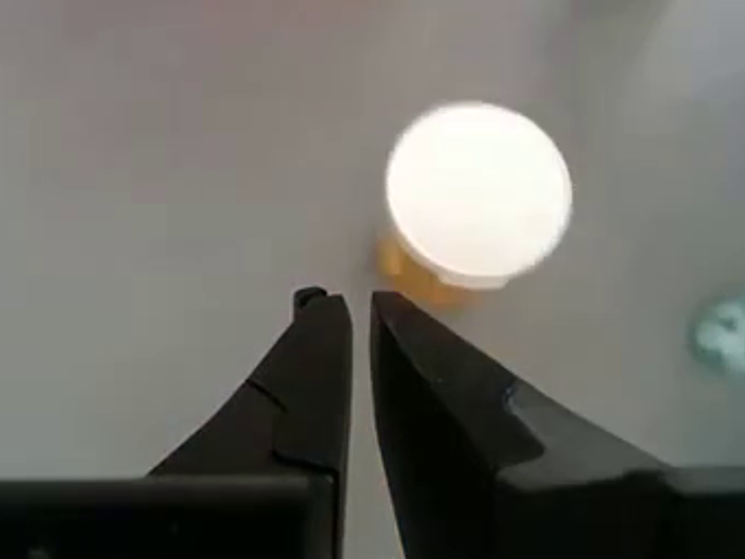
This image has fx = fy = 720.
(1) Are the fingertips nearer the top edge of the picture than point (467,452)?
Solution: yes
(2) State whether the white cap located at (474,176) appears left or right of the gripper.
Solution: right
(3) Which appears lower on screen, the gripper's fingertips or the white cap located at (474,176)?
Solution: the gripper's fingertips
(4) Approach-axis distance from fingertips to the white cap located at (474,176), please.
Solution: 2.7 in
